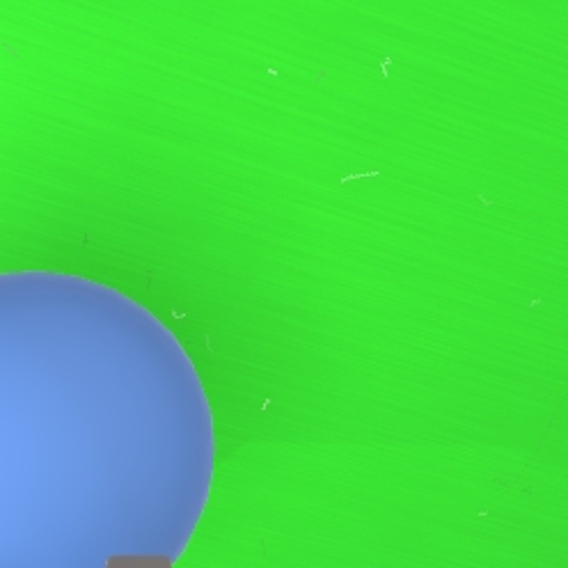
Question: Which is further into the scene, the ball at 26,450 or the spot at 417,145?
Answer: The spot at 417,145

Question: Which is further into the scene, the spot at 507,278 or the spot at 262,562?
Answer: The spot at 262,562

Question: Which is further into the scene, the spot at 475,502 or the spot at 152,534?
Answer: The spot at 475,502

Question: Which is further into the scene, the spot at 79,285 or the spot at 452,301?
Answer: The spot at 452,301

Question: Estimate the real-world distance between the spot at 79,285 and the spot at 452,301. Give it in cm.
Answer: ~8.1 cm

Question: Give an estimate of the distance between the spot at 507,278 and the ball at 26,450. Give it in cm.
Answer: ~10.7 cm

